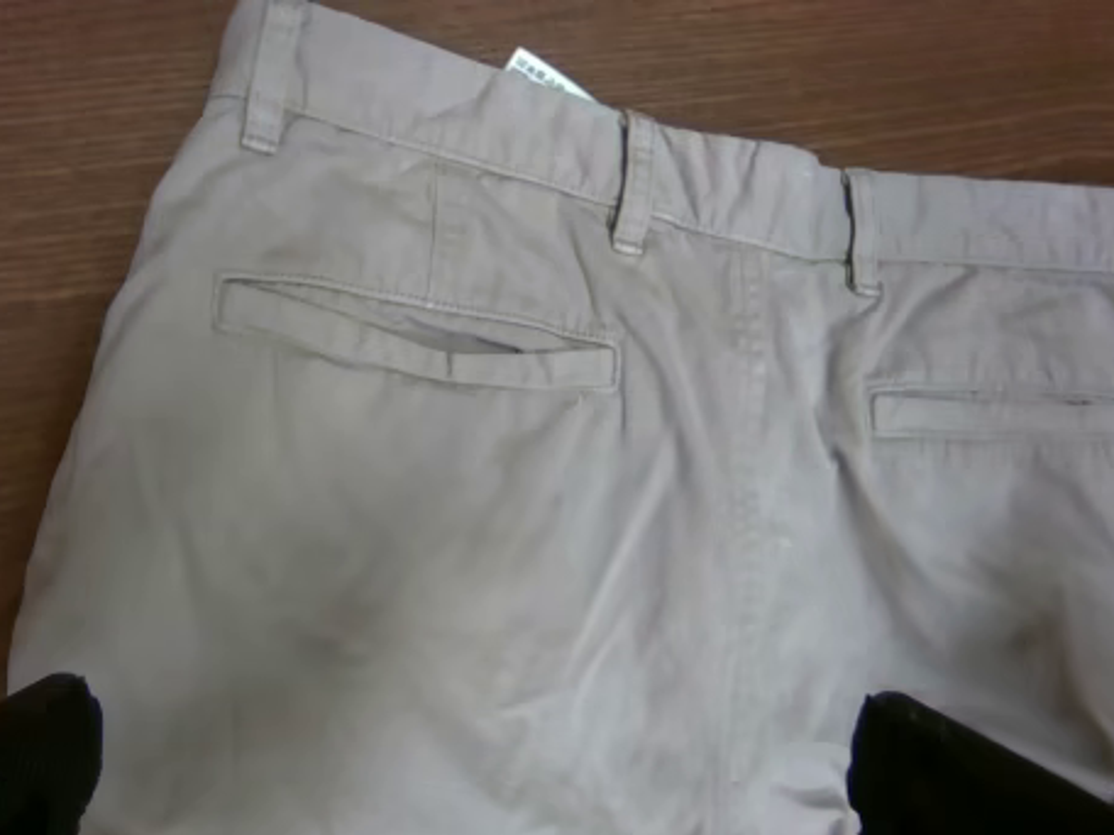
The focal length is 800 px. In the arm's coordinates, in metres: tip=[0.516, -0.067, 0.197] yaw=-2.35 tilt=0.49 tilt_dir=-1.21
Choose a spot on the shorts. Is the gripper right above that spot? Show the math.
Shorts: at (636, 435)
Spot straight below the gripper: (359, 524)
Gap right in the image ≈ 0.109 m
Gap up in the image ≈ 0.033 m
Image right, in the arm's axes = (cos(yaw), sin(yaw)) = (cos(-2.35), sin(-2.35)) = (-0.703, -0.711)
Image up, in the arm's axes = (-sin(yaw), cos(yaw)) = (0.711, -0.703)
Move = gap right × image right + gap up × image up = 0.109 × (-0.703, -0.711) + 0.033 × (0.711, -0.703) = (-0.053, -0.101) m
Target = tip + move = (0.516, -0.067) + (-0.053, -0.101) = (0.463, -0.168) m
Length of the move = √((-0.053)² + (-0.101)²) = 0.114 m
Lined up (within 0.02 m)? 0.114 ≥ 0.02, so no
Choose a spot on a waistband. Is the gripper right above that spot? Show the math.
Waistband: at (316, 64)
Spot straight below the gripper: (359, 524)
Gap right in the image ≈ -0.017 m
Gap up in the image ≈ 0.166 m
Image right, in the arm's axes = (cos(yaw), sin(yaw)) = (cos(-2.35), sin(-2.35)) = (-0.703, -0.711)
Image up, in the arm's axes = (-sin(yaw), cos(yaw)) = (0.711, -0.703)
Move = gap right × image right + gap up × image up = -0.017 × (-0.703, -0.711) + 0.166 × (0.711, -0.703) = (0.130, -0.105) m
Target = tip + move = (0.516, -0.067) + (0.130, -0.105) = (0.646, -0.172) m
Length of the move = √(0.130² + (-0.105)²) = 0.167 m
Lined up (within 0.02 m)? 0.167 ≥ 0.02, so no
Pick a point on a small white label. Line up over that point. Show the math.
Small white label: at (528, 64)
Spot straight below the gripper: (359, 524)
Gap right in the image ≈ 0.062 m
Gap up in the image ≈ 0.174 m
Image right, in the arm's axes = (cos(yaw), sin(yaw)) = (cos(-2.35), sin(-2.35)) = (-0.703, -0.711)
Image up, in the arm's axes = (-sin(yaw), cos(yaw)) = (0.711, -0.703)
Move = gap right × image right + gap up × image up = 0.062 × (-0.703, -0.711) + 0.174 × (0.711, -0.703) = (0.080, -0.166) m
Target = tip + move = (0.516, -0.067) + (0.080, -0.166) = (0.596, -0.233) m
Length of the move = √(0.080² + (-0.166)²) = 0.184 m
Lined up before the move (within 0.02 m)? 0.184 ≥ 0.02, so no
